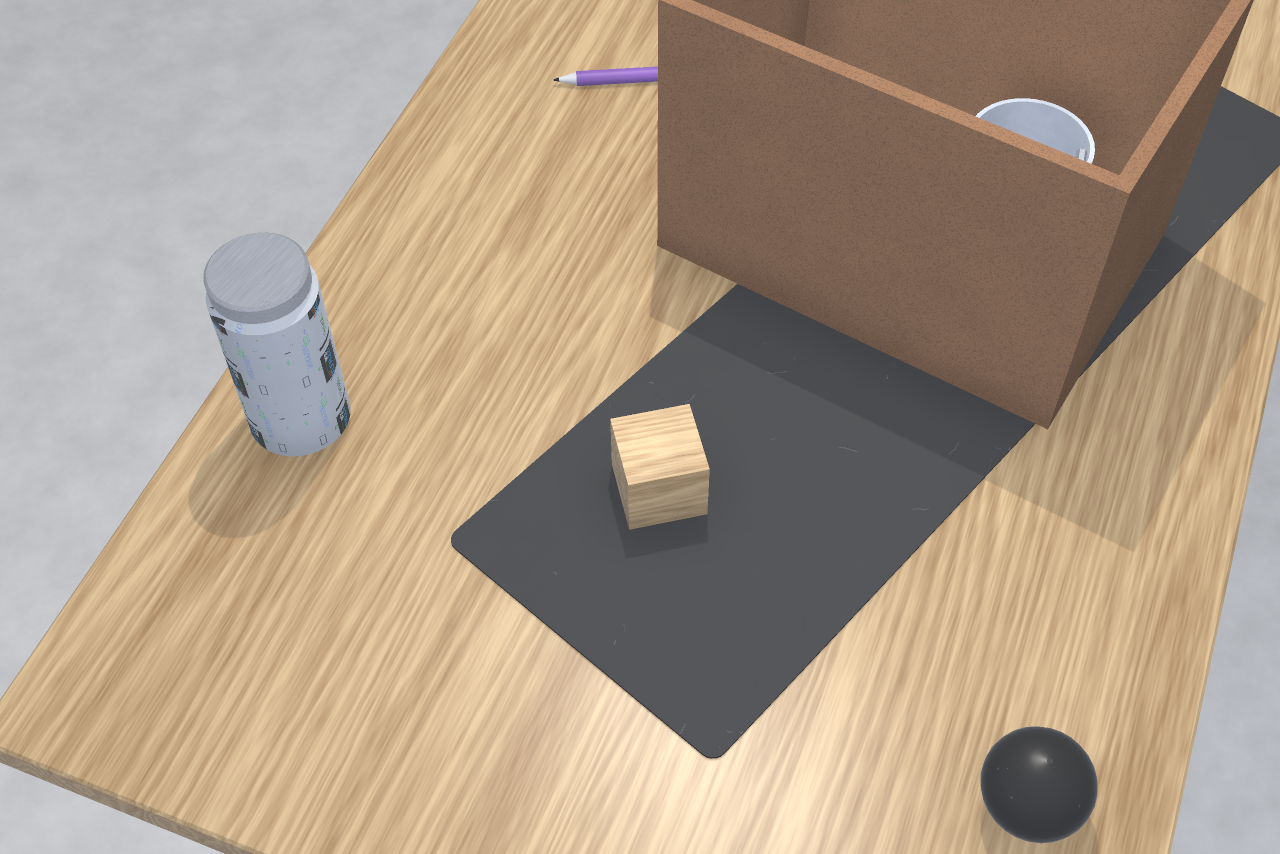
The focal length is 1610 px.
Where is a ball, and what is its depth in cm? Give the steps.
Position in the image: (1038, 784)
Edge pixels: (996, 742), (1080, 826)
Apparent span = sqrt((1080 - 996)**2 + (826 - 742)**2) = 119 px
Actual span ~ 6.0 cm
Distance = focal length * actual span / apparent span = 1610 * 6.0 / 119 = 81.2 cm
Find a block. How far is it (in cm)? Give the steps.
Position in the image: (659, 466)
Edge pixels: (649, 411), (671, 520)
Apparent span = sqrt((671 - 649)**2 + (520 - 411)**2) = 111 px
Actual span ~ 7.0 cm
Distance = focal length * actual span / apparent span = 1610 * 7.0 / 111 = 101.5 cm
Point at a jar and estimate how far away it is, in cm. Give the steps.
Position in the image: (277, 343)
Edge pixels: (226, 362), (329, 326)
Apparent span = sqrt((329 - 226)**2 + (362 - 326)**2) = 109 px
Actual span ~ 6.5 cm
Distance = focal length * actual span / apparent span = 1610 * 6.5 / 109 = 96.0 cm
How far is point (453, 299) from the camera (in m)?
1.116
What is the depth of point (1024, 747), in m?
0.858
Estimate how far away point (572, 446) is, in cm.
104.1
